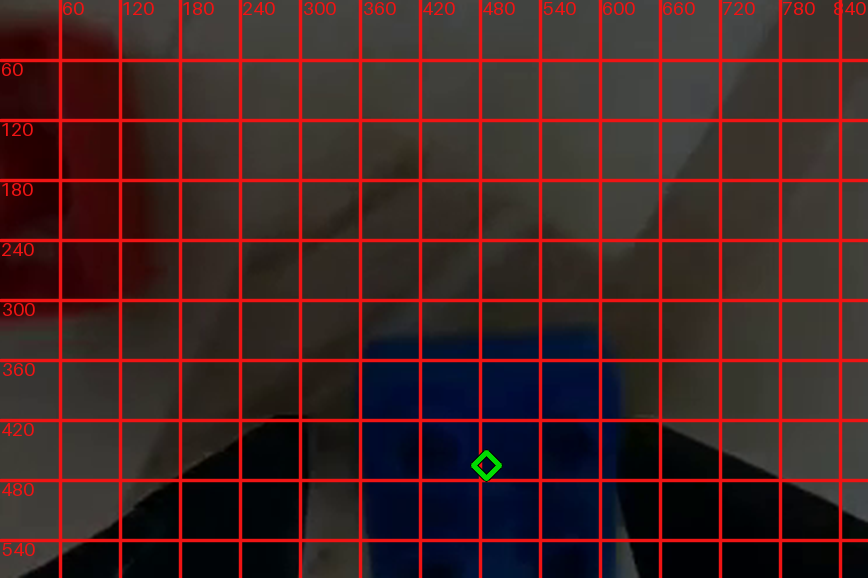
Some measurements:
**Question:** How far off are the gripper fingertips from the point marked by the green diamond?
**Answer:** roughly 0.011 m

